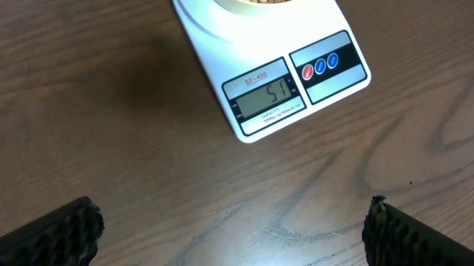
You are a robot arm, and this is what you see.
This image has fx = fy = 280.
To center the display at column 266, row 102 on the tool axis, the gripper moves 2.9 centimetres right and 3.2 centimetres down.
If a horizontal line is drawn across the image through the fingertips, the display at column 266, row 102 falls above it.
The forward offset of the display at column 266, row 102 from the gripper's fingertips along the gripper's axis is 17.8 centimetres.
